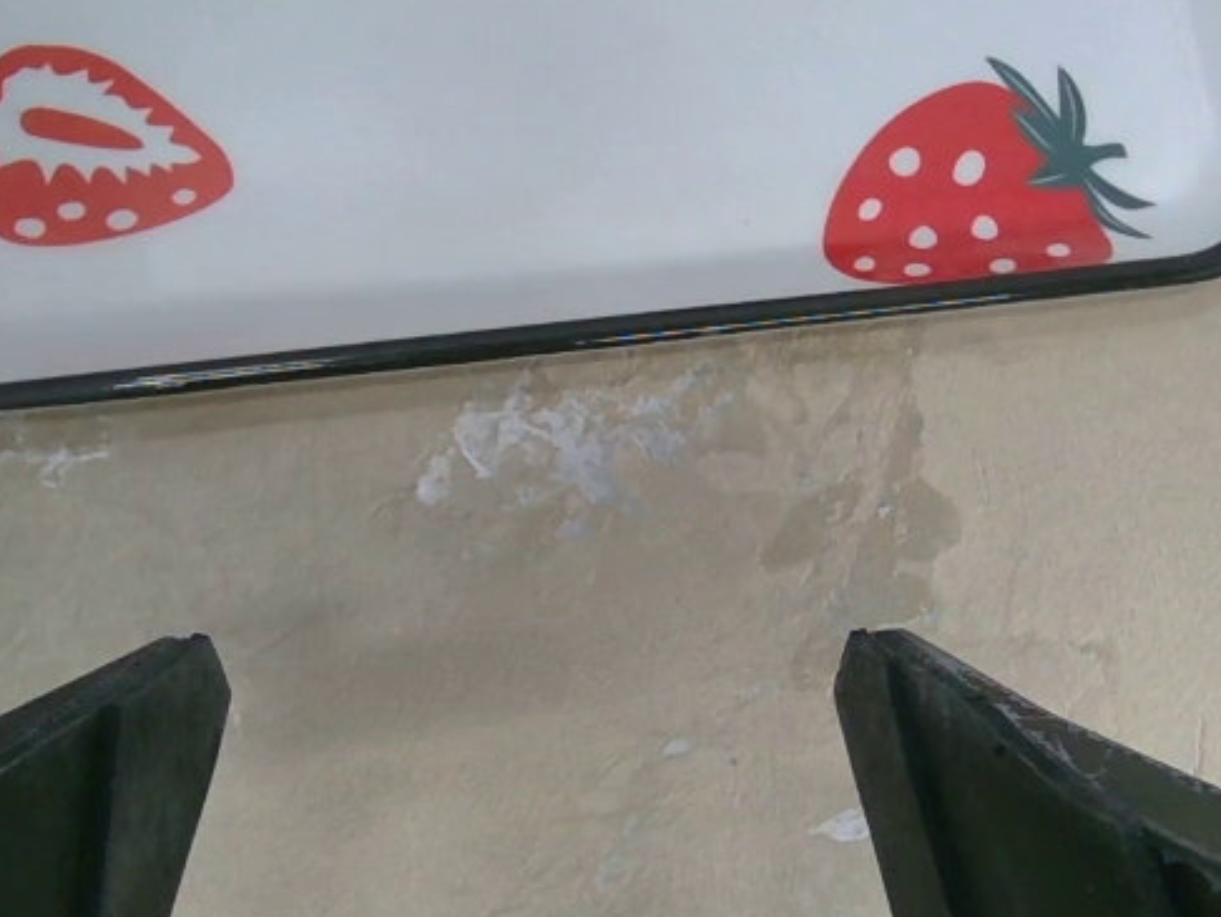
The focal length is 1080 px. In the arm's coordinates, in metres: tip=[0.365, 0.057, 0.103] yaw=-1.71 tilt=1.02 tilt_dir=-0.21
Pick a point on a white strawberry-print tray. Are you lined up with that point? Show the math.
White strawberry-print tray: pixel (202, 126)
Going straight down, the gripper lands at: (507, 669)
Gap right in the image ≈ -0.070 m
Gap up in the image ≈ 0.118 m
Image right, in the arm's axes = (cos(yaw), sin(yaw)) = (cos(-1.71), sin(-1.71)) = (-0.139, -0.990)
Image up, in the arm's axes = (-sin(yaw), cos(yaw)) = (0.990, -0.139)
Move = gap right × image right + gap up × image up = -0.070 × (-0.139, -0.990) + 0.118 × (0.990, -0.139) = (0.127, 0.053) m
New position = tip + move = (0.365, 0.057) + (0.127, 0.053) = (0.492, 0.110) m
Distance to move = √(0.127² + 0.053²) = 0.138 m
Lined up (within 0.02 m)? 0.138 ≥ 0.02, so no
